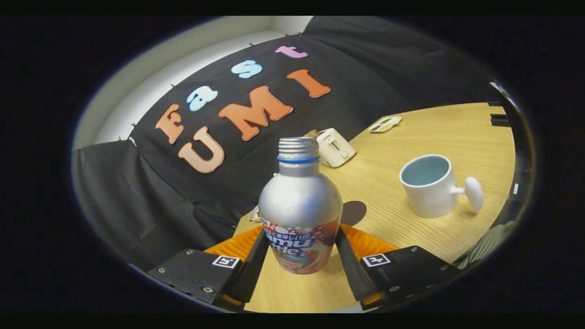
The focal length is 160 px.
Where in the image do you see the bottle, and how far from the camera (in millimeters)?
[300,208], 94 millimeters

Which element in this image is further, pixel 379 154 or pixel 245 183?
pixel 245 183

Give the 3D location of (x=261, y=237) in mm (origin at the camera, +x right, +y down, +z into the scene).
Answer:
(-25, 66, 112)

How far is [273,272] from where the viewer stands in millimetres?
243

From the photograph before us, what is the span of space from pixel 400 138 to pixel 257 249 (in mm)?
469

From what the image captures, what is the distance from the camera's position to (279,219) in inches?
3.80

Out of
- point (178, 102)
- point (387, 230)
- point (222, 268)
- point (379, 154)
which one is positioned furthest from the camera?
point (178, 102)

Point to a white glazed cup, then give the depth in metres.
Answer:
[431,186], 0.120 metres

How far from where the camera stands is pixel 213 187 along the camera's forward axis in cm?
80.5

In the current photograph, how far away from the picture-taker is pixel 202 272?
2.08 inches

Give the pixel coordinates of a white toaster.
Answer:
[337, 147]

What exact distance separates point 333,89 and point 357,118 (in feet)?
0.720

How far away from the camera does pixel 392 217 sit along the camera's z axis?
199mm

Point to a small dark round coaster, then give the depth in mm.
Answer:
[353, 212], 279 mm

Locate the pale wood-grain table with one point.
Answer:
(419,243)

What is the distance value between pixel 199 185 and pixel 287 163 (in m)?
0.883

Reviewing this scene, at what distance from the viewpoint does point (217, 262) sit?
2.58 inches

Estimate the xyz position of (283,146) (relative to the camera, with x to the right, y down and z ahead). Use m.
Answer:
(-0.006, -0.014, 0.101)

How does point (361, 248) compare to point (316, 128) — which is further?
point (316, 128)

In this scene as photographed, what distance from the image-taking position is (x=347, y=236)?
10.6cm

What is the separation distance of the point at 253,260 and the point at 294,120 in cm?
74.0

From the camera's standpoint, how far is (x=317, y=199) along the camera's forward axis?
3.80 inches
